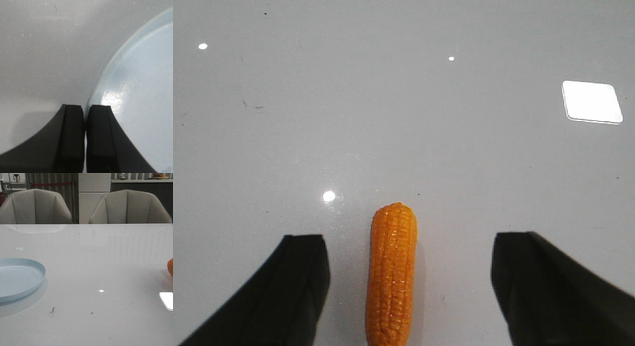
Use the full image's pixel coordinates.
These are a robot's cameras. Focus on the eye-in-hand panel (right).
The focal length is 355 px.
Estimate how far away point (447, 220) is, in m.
0.376
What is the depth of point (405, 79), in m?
0.505
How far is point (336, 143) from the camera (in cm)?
43.4
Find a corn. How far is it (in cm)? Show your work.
Pixel: (393, 277)
Endpoints: (368, 273), (413, 275)
Apparent size = √((413 - 368)² + (275 - 273)²) = 45 px
True size ≈ 3.9 cm
Depth = focal length · true size / apparent size = 355 · 3.9 / 45 = 30.8 cm
